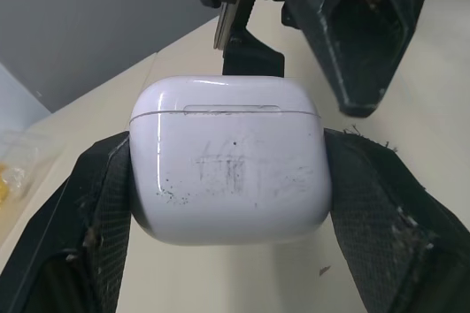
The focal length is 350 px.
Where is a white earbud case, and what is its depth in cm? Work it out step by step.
Location: (232, 165)
Edges: (131, 162), (327, 158)
Size in pixels = sqrt((327 - 131)^2 + (162 - 158)^2) = 196 px
Real size: about 4.9 cm
Depth = focal length * real size / size in pixels = 350 * 4.9 / 196 = 8.8 cm
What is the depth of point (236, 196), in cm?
8.0
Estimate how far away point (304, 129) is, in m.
0.09
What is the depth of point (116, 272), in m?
0.07
